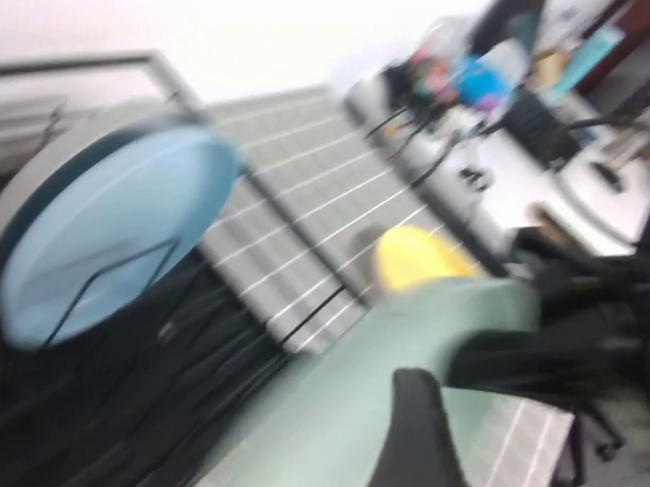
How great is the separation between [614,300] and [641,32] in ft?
6.301

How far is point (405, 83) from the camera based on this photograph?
1.184 meters

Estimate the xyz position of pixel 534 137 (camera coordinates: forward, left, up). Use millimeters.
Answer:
(1414, -458, 232)

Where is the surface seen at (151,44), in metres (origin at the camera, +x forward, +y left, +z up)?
(0.621, 0.167, 0.192)

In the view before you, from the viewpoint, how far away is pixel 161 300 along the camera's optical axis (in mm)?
582

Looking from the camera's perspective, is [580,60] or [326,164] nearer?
[326,164]

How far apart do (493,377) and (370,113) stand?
918mm

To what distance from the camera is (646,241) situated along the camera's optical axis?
0.275 metres

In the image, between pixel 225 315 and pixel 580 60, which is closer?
pixel 225 315

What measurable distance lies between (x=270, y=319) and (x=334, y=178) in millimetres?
351

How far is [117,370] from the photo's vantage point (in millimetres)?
511

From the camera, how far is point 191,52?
0.683 m

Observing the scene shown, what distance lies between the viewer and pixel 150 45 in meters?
0.621

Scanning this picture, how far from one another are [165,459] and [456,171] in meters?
0.839

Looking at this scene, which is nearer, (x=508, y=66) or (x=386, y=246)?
(x=386, y=246)

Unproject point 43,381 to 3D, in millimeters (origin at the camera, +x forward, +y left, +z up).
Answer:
(467, 205, -101)

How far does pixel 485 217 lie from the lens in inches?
43.70

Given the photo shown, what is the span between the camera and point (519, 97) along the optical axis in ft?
4.654

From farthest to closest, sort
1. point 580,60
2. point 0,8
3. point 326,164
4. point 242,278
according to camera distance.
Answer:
1. point 580,60
2. point 326,164
3. point 242,278
4. point 0,8

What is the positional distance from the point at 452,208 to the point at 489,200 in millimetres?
119

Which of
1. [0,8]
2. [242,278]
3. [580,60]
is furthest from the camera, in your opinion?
[580,60]

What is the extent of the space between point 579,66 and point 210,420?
1455 mm

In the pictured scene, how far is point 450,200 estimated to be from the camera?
1095 mm
